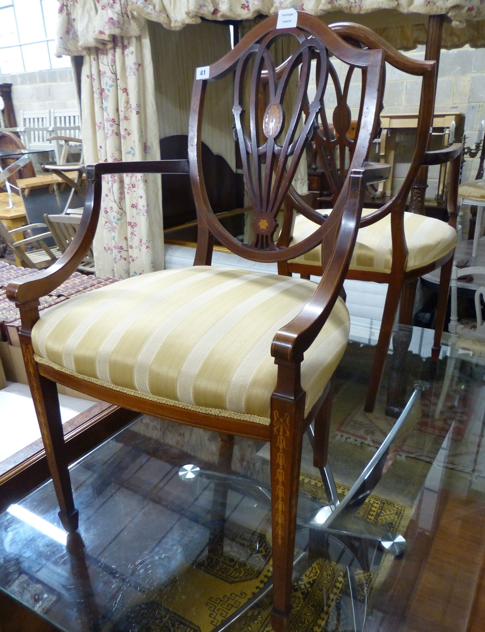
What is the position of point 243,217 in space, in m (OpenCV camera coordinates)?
(0.00, -0.71, 3.38)

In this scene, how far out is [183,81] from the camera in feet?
8.75

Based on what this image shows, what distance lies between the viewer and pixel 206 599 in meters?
0.73

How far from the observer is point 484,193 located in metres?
1.99

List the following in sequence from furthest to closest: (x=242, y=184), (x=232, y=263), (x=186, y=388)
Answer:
(x=242, y=184), (x=232, y=263), (x=186, y=388)

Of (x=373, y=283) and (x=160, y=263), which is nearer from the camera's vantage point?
(x=373, y=283)

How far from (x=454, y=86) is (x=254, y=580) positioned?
3.06 meters

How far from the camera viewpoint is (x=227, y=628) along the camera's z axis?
2.26 feet

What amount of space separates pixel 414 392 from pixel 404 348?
0.71 feet

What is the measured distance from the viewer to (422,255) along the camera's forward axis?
1115mm

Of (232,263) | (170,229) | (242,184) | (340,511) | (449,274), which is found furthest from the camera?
(242,184)

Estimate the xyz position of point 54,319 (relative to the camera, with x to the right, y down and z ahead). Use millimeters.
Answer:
(-294, 5, 726)

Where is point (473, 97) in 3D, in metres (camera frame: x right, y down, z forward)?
(1.41, -1.33, 2.83)

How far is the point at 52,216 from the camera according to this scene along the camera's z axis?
237cm

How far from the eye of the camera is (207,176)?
118 inches

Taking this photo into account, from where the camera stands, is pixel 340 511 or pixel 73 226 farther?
pixel 73 226

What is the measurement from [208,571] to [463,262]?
7.76 ft

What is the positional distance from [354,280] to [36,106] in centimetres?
433

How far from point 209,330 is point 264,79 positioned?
73 cm

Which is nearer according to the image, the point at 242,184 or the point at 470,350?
the point at 470,350

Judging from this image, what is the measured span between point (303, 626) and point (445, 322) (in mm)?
1978

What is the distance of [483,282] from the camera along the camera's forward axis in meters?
2.41

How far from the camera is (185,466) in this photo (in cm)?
100
